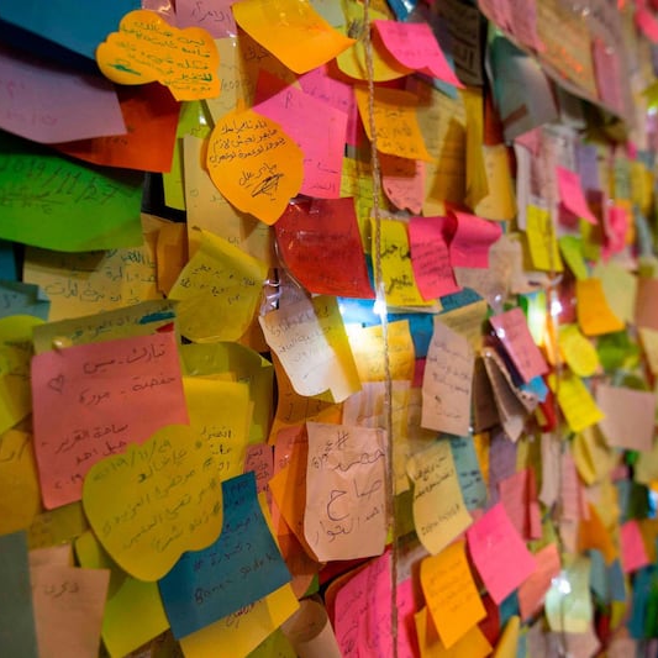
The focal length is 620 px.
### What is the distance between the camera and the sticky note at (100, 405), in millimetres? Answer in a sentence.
The z-distance from the camera to the sticky note at (100, 405) is 275 mm.

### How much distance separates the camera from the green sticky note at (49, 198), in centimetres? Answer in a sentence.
From the viewpoint of this photo, the green sticky note at (49, 198) is 26 cm away.

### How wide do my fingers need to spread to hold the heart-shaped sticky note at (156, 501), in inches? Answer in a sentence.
The span of the heart-shaped sticky note at (156, 501) from edge to edge is 3 in.

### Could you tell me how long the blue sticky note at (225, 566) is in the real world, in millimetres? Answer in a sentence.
Measured end to end, the blue sticky note at (225, 566) is approximately 89 mm.

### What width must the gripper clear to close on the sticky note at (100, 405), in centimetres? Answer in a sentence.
The real width of the sticky note at (100, 405) is roughly 8 cm.

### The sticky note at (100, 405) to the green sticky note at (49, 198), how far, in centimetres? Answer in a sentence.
The straight-line distance between the sticky note at (100, 405) and the green sticky note at (49, 198) is 9 cm.

